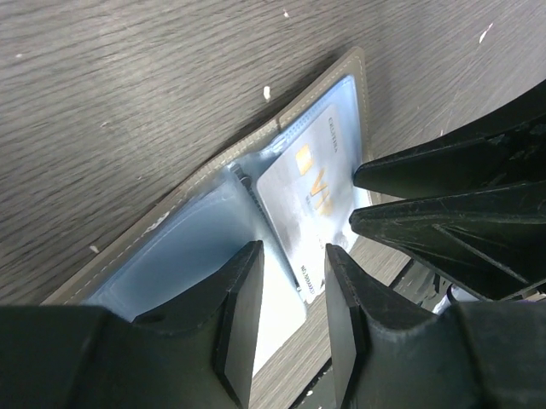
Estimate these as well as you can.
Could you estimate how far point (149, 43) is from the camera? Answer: Maybe 10.6 centimetres.
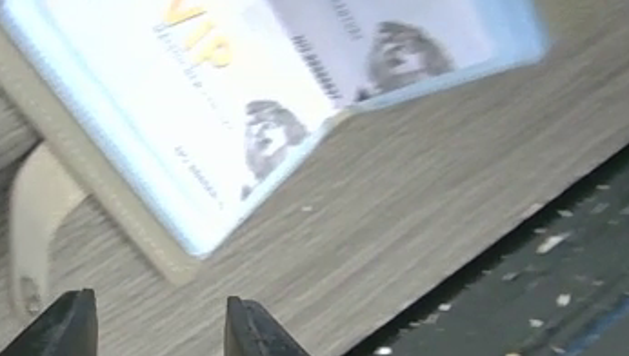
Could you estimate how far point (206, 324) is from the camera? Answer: Maybe 25.0 centimetres.
